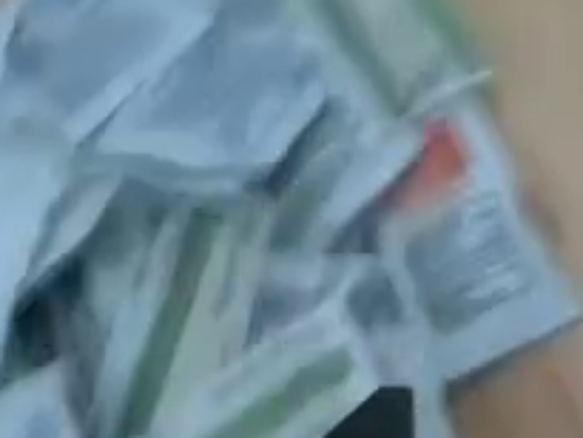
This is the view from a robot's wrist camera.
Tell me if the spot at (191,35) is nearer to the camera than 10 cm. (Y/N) N
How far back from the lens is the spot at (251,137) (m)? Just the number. 0.210
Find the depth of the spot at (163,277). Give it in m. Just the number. 0.202
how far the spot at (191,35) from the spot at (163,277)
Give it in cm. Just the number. 7.0
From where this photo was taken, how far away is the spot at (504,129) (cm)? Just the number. 20.0
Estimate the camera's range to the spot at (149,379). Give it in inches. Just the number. 7.6
